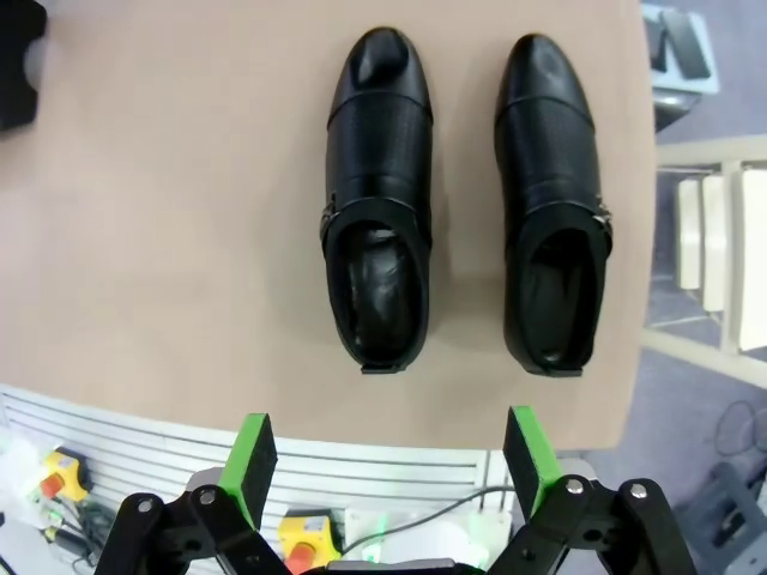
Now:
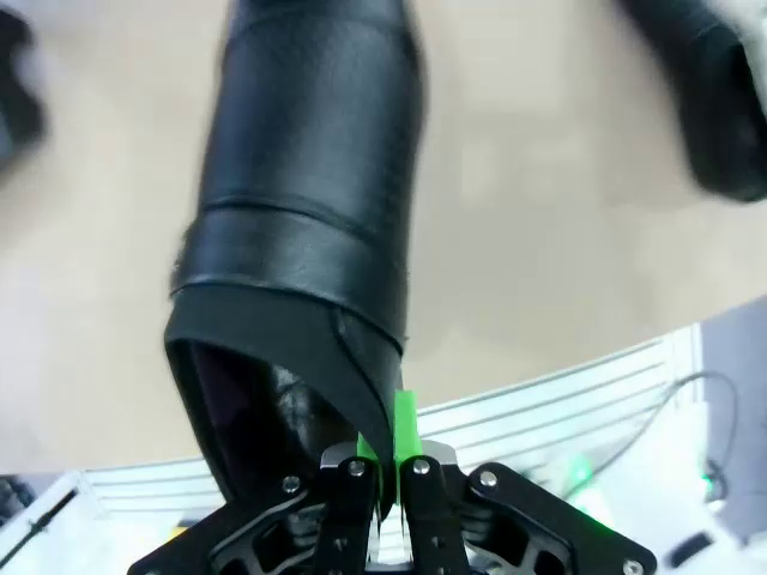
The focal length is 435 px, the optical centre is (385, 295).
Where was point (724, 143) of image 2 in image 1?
[510, 317]
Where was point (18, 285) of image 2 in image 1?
out of view
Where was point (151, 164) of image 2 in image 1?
[87, 180]
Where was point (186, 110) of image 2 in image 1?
[119, 148]
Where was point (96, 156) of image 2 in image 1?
[55, 155]
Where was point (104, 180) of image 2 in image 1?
[56, 177]
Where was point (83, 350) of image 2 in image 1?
[14, 294]
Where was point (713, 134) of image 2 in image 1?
[508, 305]
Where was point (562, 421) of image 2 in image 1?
[369, 480]
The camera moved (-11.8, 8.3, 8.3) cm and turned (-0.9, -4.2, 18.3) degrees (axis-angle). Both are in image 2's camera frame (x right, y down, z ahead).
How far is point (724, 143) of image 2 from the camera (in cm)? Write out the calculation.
In image 1: (510, 317)
Lens distortion: too large to triangulate
Depth ≈ 21.9 cm
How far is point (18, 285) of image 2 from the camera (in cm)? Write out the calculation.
In image 1: out of view, so can't triangulate
Depth ≈ 36.6 cm
